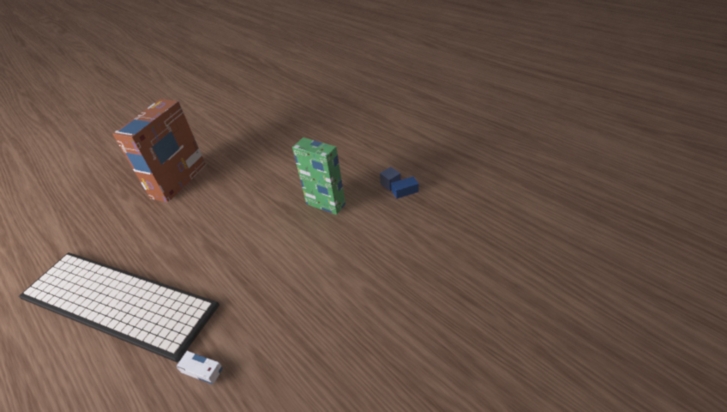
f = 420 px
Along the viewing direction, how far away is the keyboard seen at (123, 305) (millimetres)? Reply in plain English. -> Roughly 851 mm.
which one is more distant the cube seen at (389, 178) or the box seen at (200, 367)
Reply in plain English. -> That would be the cube.
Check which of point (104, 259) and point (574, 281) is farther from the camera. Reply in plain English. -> Point (104, 259) sits farther back.
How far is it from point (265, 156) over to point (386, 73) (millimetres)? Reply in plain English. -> Best guess: 597 mm.
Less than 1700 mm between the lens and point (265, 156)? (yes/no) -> yes
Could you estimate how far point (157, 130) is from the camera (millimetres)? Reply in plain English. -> I'd estimate 1028 mm.
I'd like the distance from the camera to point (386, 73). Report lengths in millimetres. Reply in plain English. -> I'd say 1538 mm.
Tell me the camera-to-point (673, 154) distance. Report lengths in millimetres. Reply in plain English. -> I'd estimate 1069 mm.
